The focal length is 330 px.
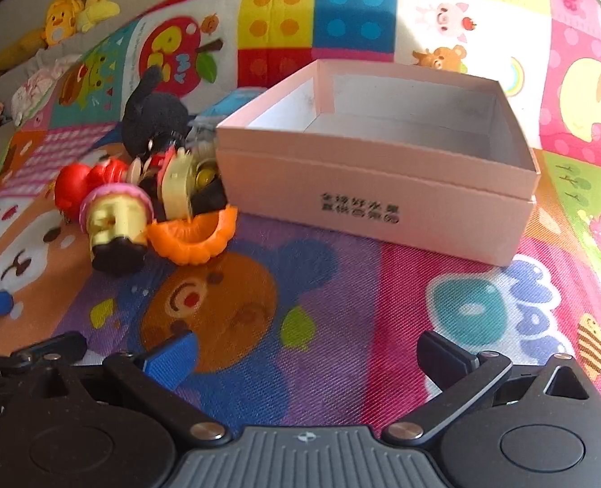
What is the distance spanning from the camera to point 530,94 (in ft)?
1.05

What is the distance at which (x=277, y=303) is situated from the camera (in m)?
0.18

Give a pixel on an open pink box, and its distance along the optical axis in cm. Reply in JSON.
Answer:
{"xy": [391, 192], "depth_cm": 18.5}

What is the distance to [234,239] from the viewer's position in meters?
0.23

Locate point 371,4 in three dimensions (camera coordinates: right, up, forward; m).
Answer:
(0.084, 0.290, 0.324)

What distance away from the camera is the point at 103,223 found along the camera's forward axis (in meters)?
0.19

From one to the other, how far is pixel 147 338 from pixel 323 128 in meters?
0.26

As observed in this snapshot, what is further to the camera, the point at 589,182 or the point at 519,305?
the point at 589,182

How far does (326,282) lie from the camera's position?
0.19 metres

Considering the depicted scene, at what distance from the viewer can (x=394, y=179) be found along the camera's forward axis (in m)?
0.18

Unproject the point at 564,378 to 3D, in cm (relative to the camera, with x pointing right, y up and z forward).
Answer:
(7.3, -3.7, 6.6)

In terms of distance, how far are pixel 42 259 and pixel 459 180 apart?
0.33 meters

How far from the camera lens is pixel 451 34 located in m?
0.32

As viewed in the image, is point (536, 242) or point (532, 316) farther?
point (536, 242)

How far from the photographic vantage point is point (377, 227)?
206mm

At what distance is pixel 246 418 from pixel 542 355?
15.3 cm

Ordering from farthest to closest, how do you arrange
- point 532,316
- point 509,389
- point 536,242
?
1. point 536,242
2. point 532,316
3. point 509,389

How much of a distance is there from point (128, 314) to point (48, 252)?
138 millimetres
